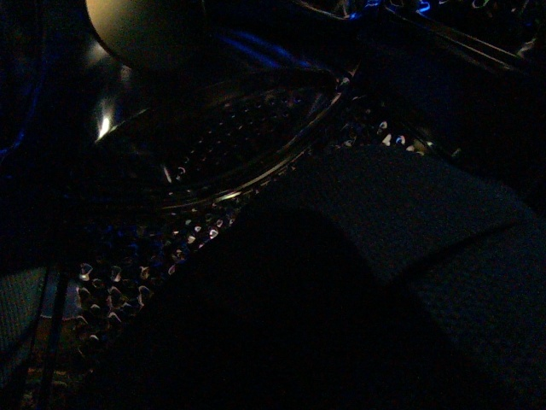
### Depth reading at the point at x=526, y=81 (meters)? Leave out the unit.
0.251

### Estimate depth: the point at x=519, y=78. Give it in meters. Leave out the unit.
0.255

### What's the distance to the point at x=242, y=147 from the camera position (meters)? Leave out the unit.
0.496

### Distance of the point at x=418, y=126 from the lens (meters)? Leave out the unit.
0.382

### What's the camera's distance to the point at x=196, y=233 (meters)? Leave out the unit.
0.434

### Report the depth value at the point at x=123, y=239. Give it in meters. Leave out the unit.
0.390

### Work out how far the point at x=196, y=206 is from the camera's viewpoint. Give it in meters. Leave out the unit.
0.454

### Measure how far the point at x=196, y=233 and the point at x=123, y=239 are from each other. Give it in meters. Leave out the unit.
0.087

